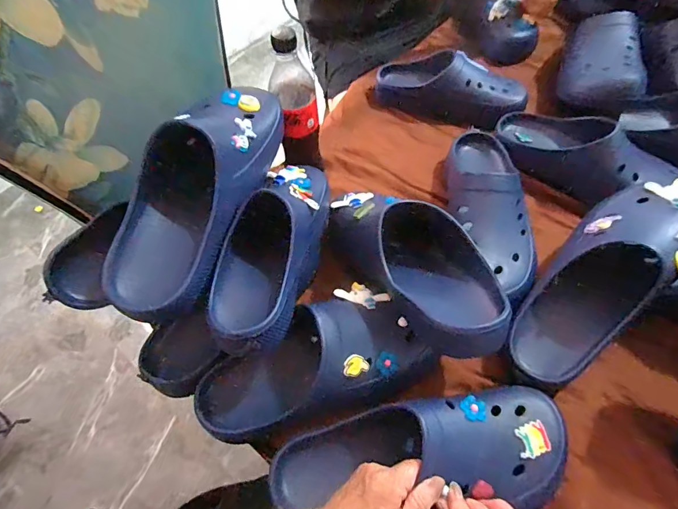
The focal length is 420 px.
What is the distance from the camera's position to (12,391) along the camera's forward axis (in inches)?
43.24

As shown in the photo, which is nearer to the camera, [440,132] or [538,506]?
[538,506]

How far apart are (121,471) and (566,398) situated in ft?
3.451

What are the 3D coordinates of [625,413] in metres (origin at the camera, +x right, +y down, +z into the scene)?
(0.297, 0.164, 0.429)

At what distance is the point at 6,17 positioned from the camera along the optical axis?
39.7cm

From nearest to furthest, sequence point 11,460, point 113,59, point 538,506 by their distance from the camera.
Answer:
1. point 538,506
2. point 113,59
3. point 11,460

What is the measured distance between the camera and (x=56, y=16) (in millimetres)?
436

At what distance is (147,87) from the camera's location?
0.587m

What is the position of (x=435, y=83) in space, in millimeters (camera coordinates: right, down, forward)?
(164, -292, 711)

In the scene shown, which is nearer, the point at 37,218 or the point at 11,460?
the point at 11,460

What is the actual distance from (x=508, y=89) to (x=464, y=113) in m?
0.077

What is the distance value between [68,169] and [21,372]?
37.06 inches

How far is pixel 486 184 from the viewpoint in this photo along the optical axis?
0.535 metres

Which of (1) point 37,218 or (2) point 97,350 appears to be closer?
(2) point 97,350

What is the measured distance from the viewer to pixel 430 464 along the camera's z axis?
0.355 metres

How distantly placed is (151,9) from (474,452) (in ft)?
2.084

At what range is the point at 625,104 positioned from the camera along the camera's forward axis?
0.662 meters

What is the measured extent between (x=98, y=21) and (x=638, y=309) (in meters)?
0.668

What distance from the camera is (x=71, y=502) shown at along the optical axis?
98.5 centimetres

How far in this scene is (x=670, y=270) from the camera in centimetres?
41.7

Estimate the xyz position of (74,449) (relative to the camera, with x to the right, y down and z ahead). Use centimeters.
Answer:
(-65.0, 47.8, 102.2)

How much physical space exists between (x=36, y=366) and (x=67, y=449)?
0.263m

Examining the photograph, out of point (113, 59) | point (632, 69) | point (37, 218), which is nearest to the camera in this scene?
point (113, 59)
